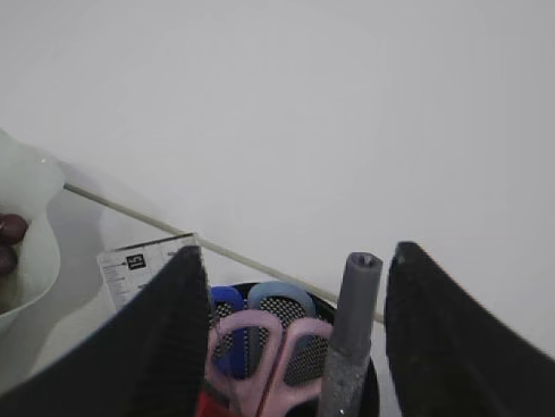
The side-to-side move that centers the gripper on the scissors at (263, 398) is 1.0 cm left.
Aiming the end effector at the scissors at (263, 398) requires, in the camera image, a move down.
For the fingertips to be even with the scissors at (263, 398), the arm must advance 4.3 cm.
